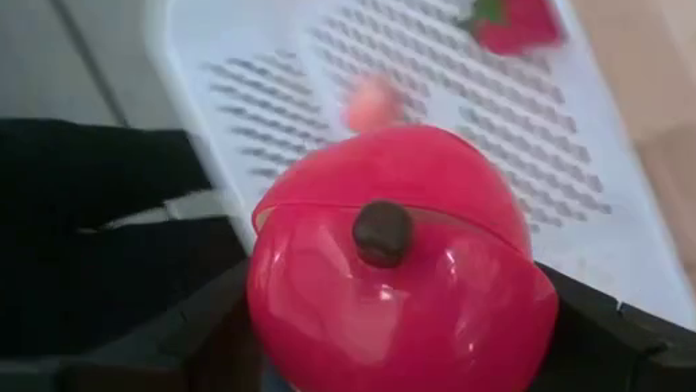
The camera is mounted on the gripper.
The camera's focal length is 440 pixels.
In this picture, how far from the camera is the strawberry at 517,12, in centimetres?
18.6 cm

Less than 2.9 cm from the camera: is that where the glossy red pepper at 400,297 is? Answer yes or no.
no

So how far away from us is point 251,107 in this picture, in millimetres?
215 mm

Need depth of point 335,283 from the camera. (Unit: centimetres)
7.0 cm

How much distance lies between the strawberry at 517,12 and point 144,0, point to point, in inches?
60.2 in

